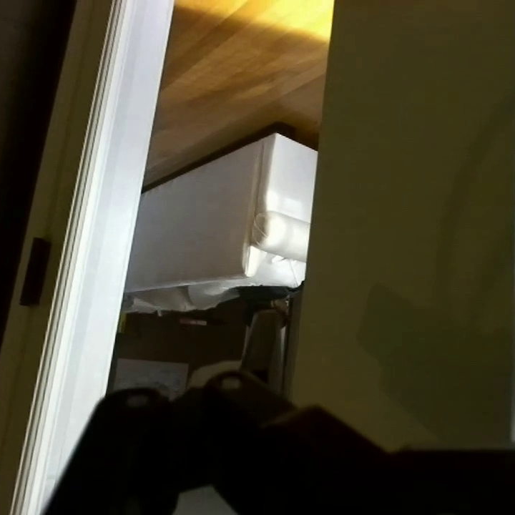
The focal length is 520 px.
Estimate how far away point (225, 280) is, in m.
3.043
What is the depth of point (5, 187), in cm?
94.4
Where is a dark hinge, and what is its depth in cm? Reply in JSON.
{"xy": [36, 272], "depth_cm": 81.6}
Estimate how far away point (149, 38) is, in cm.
96.1
